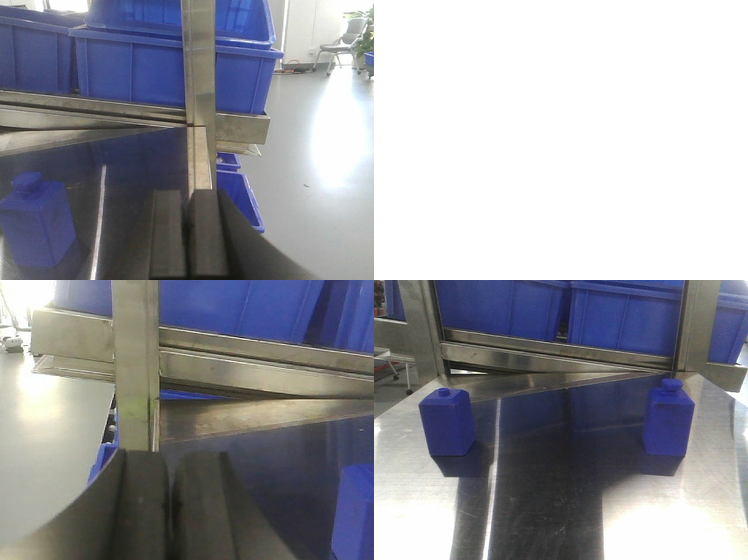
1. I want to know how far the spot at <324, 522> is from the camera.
From the lens, the spot at <324, 522> is about 376 mm away.
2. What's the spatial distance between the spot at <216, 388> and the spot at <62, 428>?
The vector from the spot at <216, 388> to the spot at <62, 428> has a length of 1686 mm.
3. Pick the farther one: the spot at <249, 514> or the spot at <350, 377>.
Seen from the camera, of the spot at <249, 514> and the spot at <350, 377> the further one is the spot at <350, 377>.
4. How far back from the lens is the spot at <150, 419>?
The camera is separated from the spot at <150, 419> by 638 mm.
